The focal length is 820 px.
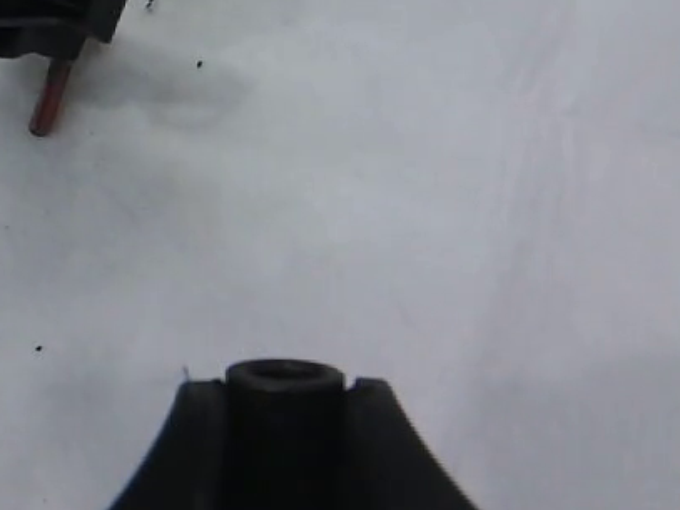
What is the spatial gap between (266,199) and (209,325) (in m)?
0.061

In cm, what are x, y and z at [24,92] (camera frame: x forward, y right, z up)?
(36.5, -14.7, 7.5)

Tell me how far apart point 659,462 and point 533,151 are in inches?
5.34

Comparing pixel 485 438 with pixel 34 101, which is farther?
pixel 34 101

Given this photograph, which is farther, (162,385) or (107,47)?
(107,47)

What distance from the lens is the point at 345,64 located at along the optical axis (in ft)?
1.257

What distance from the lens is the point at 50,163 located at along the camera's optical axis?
13.88 inches

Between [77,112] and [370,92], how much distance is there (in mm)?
136

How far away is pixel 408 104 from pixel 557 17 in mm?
91

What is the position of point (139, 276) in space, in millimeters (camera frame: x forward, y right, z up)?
(335, -83, -9)

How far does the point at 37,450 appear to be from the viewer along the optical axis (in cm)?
30.7

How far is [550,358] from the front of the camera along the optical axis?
1.087 feet

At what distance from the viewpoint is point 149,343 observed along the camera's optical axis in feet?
1.064

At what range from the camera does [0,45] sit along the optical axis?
1.081 feet

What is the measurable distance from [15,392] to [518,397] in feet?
0.637

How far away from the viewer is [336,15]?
394mm

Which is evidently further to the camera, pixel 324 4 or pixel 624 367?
pixel 324 4

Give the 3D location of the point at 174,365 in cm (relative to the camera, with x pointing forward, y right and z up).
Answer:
(32.2, -6.5, -4.3)

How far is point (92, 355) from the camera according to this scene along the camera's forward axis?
1.054 feet

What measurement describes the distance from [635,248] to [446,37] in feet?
0.431

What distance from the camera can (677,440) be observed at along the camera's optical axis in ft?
1.042
